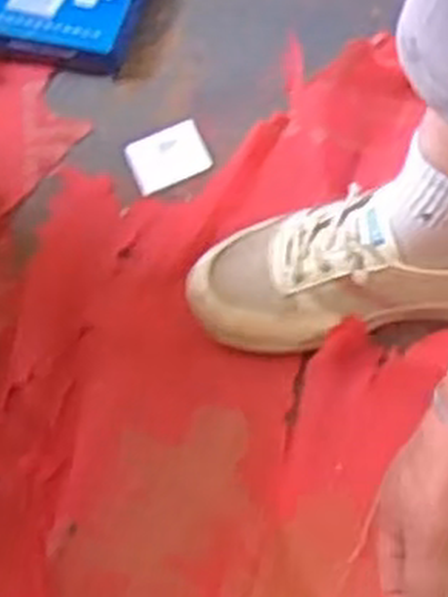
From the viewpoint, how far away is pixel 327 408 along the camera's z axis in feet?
2.161

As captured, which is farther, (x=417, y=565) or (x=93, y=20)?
(x=93, y=20)

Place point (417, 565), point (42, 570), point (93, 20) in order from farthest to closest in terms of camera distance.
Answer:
point (93, 20), point (42, 570), point (417, 565)

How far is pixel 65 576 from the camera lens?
0.646 metres

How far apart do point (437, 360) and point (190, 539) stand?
0.623 feet

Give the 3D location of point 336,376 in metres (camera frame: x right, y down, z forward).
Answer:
(0.074, 0.050, 0.665)

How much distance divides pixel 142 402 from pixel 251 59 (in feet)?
0.946

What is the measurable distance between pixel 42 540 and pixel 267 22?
1.421 ft

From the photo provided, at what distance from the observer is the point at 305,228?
648 mm

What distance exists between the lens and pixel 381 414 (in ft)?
2.104

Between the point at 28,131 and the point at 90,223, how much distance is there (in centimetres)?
11.1

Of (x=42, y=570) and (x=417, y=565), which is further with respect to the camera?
(x=42, y=570)

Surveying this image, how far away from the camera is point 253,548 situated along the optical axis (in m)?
0.642

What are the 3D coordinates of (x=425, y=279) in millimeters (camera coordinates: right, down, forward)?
(127, -12, 628)

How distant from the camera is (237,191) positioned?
74.7 cm

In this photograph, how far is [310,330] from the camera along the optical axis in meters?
0.663

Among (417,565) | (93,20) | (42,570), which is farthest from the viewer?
(93,20)

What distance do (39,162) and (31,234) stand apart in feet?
0.260

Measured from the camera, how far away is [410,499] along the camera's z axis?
48.5cm

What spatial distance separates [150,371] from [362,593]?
196 mm

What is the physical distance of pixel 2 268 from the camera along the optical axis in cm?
73.5

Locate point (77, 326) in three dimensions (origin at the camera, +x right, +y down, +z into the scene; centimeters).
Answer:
(-10.0, 1.8, 70.3)
